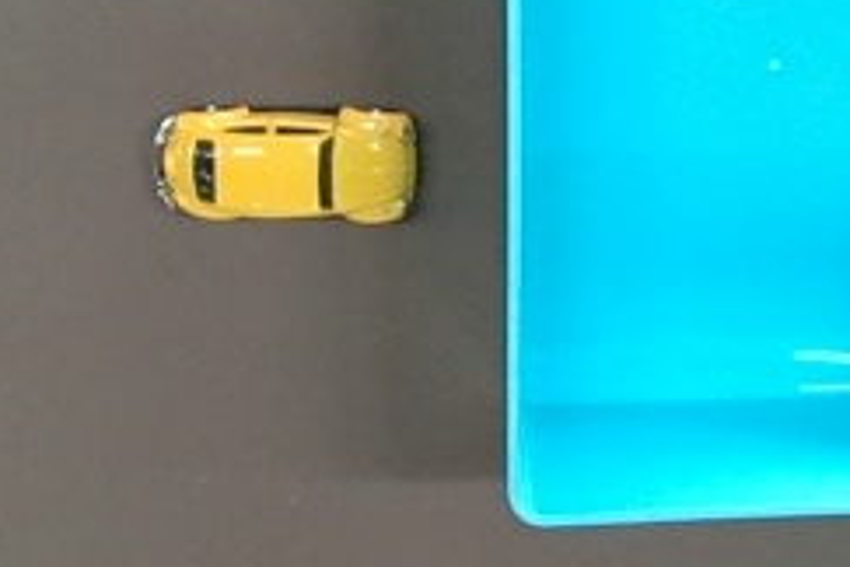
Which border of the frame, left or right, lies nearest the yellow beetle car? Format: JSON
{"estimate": "left"}
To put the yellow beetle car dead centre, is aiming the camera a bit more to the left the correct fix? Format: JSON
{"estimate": "yes"}
